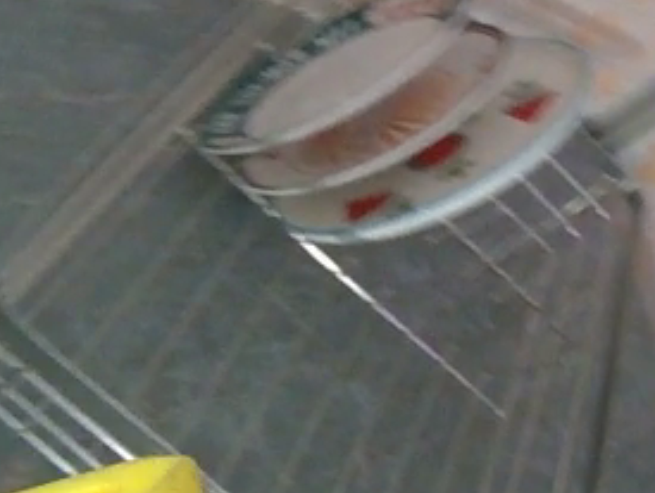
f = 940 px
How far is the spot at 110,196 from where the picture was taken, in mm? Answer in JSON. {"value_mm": 538}
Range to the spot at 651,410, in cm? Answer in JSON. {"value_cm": 76.5}
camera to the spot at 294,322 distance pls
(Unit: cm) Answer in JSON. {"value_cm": 58.0}
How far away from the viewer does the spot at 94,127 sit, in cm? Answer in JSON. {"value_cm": 55.7}
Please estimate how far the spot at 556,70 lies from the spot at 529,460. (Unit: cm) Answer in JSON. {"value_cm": 27.5}
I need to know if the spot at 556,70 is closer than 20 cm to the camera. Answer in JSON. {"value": false}
